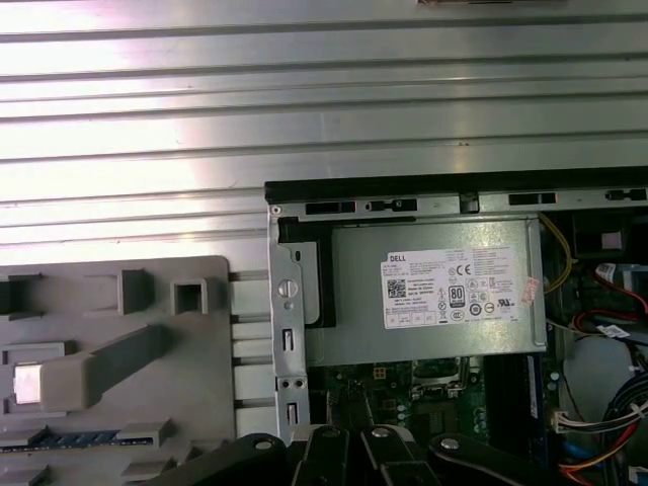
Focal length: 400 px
The depth of the point at (x=294, y=165) is 38.5 centimetres.
The image puts the point at (x=555, y=384) at a depth of 36.3 centimetres.
The point at (x=340, y=131) appears at a camera distance of 38.9 centimetres.
From where the picture was taken, the point at (x=94, y=46) is about 38.3 centimetres away.
Along the camera's viewing axis, the point at (x=166, y=273) is 37.2 centimetres out.
From the viewpoint of this photo, the point at (x=516, y=380) is 36.3 centimetres away.
The Euclidean distance from the point at (x=555, y=384) to the point at (x=38, y=220) measures 50.5 centimetres.
Looking through the camera, the point at (x=38, y=220) is about 37.5 centimetres away.
